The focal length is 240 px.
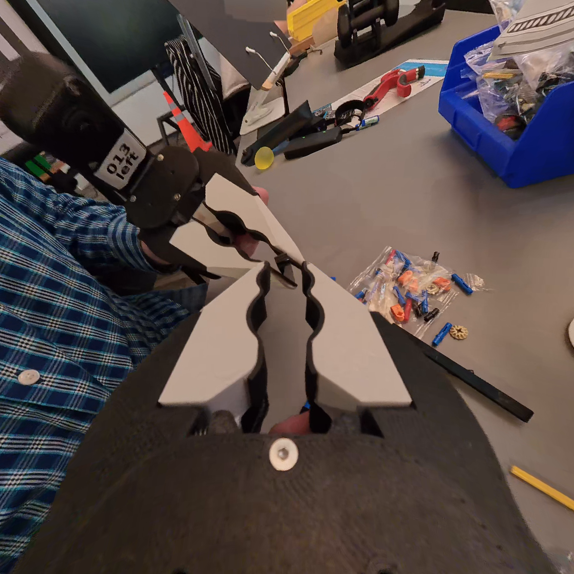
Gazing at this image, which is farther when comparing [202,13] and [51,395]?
[202,13]

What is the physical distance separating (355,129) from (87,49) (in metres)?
3.803

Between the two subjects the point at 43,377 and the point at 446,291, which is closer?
the point at 43,377

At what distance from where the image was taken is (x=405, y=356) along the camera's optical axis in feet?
0.250

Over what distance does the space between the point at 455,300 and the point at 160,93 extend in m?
5.264

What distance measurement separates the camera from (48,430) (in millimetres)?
174

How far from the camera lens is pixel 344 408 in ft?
0.220

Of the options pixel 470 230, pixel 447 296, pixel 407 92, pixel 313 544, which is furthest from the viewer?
pixel 407 92

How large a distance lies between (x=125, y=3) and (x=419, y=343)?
13.069 ft

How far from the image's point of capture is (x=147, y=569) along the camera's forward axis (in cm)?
3.6

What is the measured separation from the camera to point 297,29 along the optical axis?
127.5cm

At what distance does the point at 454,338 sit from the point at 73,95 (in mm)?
306

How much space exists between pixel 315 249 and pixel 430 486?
0.308 metres

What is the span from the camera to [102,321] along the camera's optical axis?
0.243 m

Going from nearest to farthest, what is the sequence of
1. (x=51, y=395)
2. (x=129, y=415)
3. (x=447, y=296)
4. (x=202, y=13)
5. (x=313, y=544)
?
1. (x=313, y=544)
2. (x=129, y=415)
3. (x=51, y=395)
4. (x=447, y=296)
5. (x=202, y=13)

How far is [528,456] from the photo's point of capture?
0.503ft

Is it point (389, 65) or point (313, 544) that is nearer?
point (313, 544)

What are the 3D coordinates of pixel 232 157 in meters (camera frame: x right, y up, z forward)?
(-0.600, 1.435, 2.676)

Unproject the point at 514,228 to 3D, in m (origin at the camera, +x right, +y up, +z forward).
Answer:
(0.233, 0.060, 0.248)

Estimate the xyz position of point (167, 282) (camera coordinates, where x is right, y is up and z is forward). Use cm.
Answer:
(-86.8, 3.7, 176.3)

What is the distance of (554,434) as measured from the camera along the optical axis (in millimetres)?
155

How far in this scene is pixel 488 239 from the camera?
0.251 m
